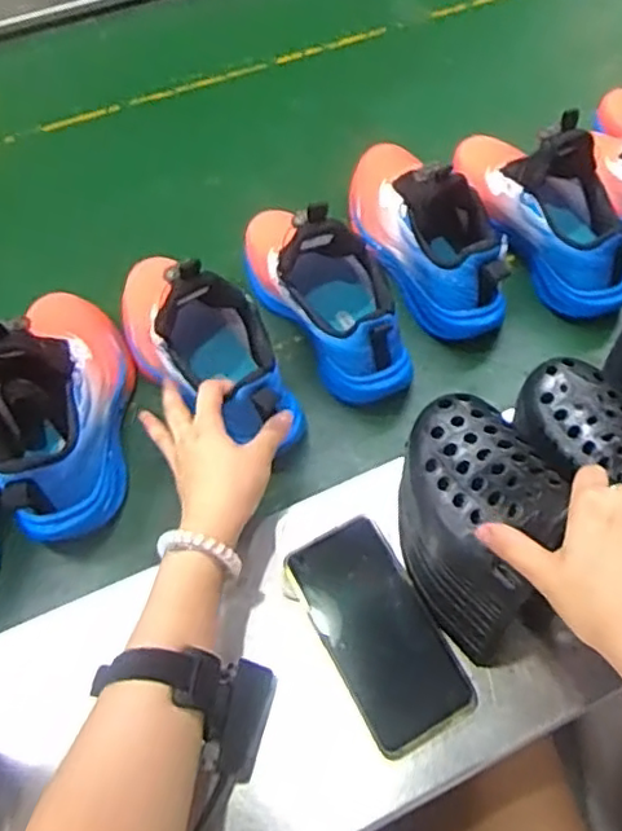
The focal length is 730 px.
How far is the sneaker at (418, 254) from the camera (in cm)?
70.7
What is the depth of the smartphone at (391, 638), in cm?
52.4
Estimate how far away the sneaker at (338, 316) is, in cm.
64.2
